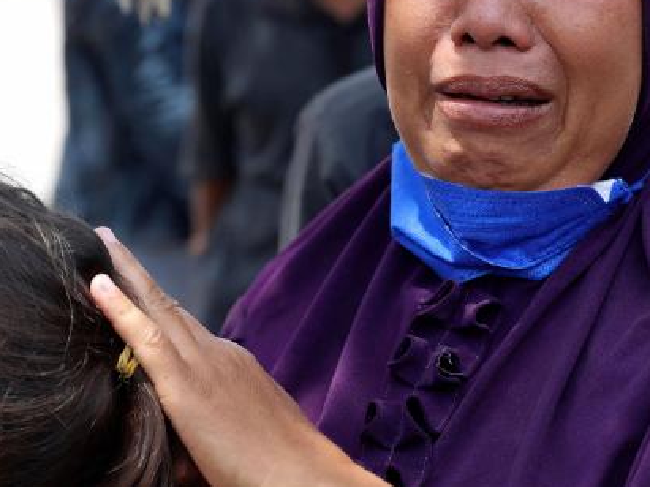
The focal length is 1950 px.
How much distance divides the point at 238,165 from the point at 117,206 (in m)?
0.89

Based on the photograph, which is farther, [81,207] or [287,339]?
[81,207]

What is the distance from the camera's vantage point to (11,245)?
1.96 metres

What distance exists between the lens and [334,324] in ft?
7.53

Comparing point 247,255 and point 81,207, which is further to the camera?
point 81,207

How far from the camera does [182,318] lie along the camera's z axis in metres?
1.99

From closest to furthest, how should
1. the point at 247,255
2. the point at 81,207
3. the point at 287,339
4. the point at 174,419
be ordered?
the point at 174,419 → the point at 287,339 → the point at 247,255 → the point at 81,207

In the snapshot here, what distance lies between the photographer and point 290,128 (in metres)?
5.22

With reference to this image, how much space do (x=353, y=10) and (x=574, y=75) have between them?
3.42m

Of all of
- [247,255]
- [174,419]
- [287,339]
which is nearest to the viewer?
[174,419]

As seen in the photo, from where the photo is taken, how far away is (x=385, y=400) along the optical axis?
7.10 feet

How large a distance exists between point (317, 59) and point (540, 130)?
10.7ft

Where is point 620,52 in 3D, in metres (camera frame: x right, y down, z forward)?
(0.30, -0.20, 2.04)

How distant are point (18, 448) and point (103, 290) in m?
0.18

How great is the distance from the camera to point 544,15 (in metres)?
2.00

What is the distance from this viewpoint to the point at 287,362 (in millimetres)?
2262

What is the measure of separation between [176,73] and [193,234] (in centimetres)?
56

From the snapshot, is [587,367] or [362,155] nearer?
[587,367]

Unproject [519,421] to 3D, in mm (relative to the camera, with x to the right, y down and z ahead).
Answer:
(197, 181, 2030)

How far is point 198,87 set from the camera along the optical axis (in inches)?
213

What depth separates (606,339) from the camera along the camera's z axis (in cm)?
202

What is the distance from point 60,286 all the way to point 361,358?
404 mm

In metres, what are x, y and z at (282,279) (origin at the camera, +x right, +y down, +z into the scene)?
(-0.05, 0.04, 2.38)
